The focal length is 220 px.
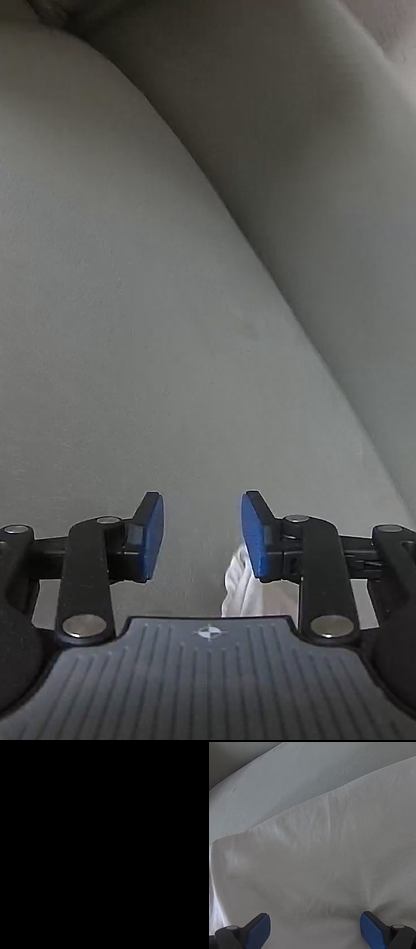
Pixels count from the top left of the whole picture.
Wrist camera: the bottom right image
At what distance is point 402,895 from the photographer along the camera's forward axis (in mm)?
135

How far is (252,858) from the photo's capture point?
251 millimetres

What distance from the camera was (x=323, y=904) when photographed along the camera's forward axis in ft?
0.544

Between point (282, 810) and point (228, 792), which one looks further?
point (228, 792)

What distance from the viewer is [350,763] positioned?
263 mm

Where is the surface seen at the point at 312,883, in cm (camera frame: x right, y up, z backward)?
(0.0, -3.2, -18.6)

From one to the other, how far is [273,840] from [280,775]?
0.152 meters

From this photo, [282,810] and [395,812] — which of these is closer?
[395,812]

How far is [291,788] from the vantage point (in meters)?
0.310

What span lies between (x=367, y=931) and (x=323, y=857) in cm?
9.5

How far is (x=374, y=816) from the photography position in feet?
0.634

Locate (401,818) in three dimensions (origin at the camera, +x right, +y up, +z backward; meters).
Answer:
(0.075, 0.024, -0.174)

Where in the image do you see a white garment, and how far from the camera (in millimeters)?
(371, 844), 176 millimeters

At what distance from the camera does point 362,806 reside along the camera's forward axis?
0.209m

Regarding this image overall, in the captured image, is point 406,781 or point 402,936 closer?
point 402,936

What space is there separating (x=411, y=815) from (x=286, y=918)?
13.7 cm

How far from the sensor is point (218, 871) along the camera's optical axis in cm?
26.7

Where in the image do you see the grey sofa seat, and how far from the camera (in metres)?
(307,759), 0.333 metres
